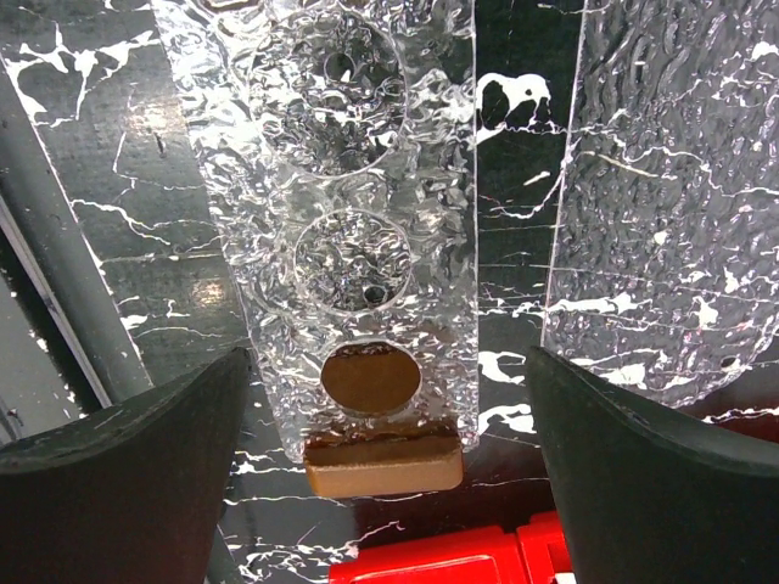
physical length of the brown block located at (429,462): 2 inches
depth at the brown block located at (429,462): 7 inches
